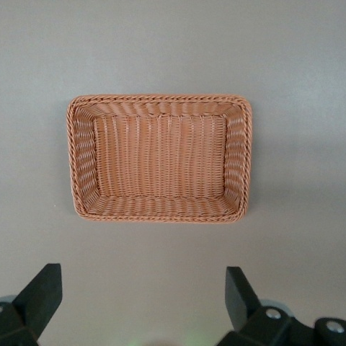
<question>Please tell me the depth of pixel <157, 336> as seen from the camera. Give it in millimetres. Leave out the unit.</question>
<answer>678</answer>
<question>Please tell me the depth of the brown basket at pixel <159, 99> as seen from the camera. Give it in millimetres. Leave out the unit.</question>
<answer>514</answer>
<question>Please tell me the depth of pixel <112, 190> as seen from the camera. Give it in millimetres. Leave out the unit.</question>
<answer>607</answer>
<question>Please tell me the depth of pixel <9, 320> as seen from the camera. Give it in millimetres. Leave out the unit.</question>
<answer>95</answer>
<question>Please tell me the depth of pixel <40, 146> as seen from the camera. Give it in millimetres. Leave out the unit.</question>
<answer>589</answer>
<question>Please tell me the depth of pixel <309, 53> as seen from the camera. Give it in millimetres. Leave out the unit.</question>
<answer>554</answer>
